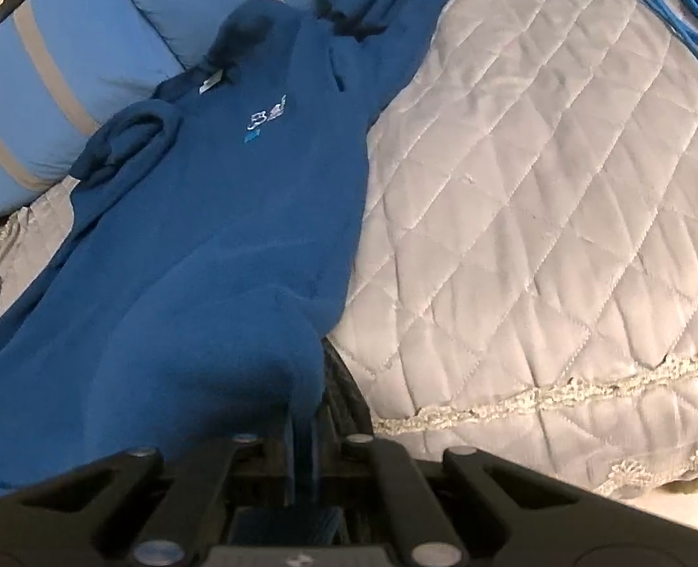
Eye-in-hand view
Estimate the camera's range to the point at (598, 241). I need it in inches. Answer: About 9.5 inches.
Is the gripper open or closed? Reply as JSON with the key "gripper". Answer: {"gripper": "closed"}
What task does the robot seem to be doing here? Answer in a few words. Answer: Handling or folding a garment
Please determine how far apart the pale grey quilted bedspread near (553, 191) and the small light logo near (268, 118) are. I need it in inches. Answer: About 12.7 inches.
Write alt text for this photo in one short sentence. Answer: A black gripper at the edge of a bed, with a blue top lying on a pale quilted cover.
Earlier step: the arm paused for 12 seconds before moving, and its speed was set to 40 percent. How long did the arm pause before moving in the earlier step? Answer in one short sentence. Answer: The arm paused for 12 seconds.
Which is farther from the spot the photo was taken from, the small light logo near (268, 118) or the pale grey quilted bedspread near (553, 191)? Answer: The small light logo.
